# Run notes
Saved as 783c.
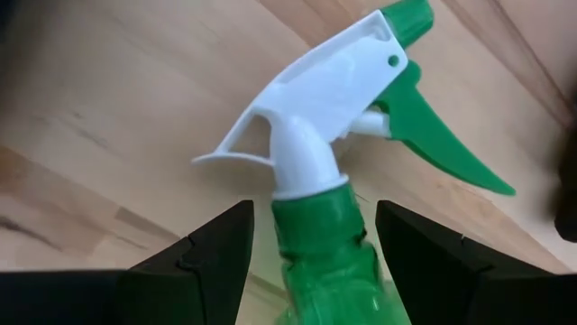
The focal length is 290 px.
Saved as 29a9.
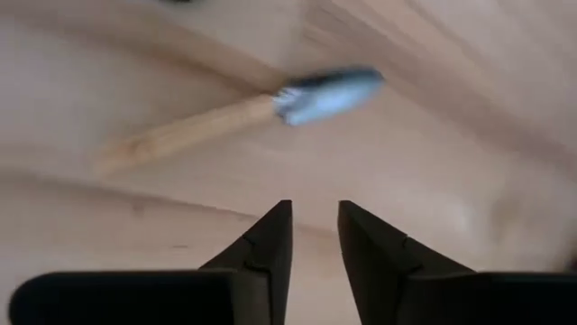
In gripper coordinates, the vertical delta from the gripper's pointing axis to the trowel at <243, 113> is 3 centimeters up.
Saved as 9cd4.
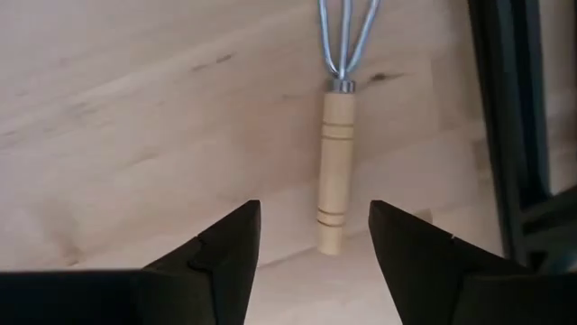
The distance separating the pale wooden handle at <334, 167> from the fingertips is 6 centimeters.
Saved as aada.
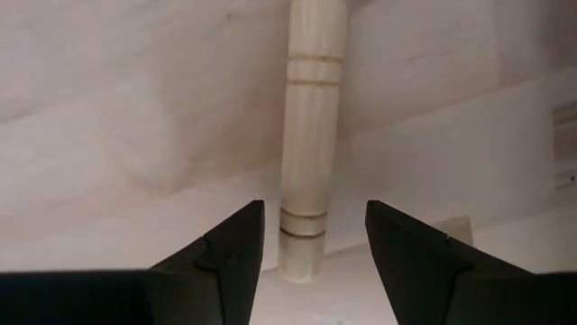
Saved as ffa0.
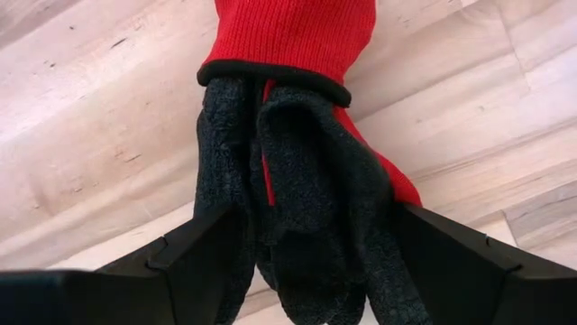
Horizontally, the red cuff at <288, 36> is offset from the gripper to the left.
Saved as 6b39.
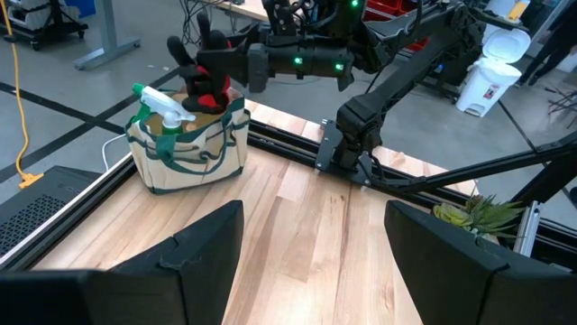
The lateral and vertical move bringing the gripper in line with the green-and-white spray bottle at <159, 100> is 20 centimeters to the left and 0 centimeters up.
